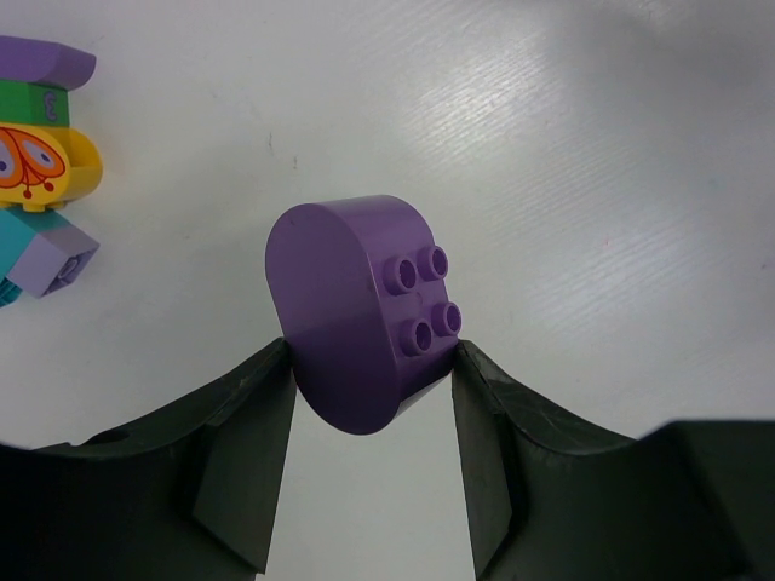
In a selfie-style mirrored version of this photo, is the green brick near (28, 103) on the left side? no
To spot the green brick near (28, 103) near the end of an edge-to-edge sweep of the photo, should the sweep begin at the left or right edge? right
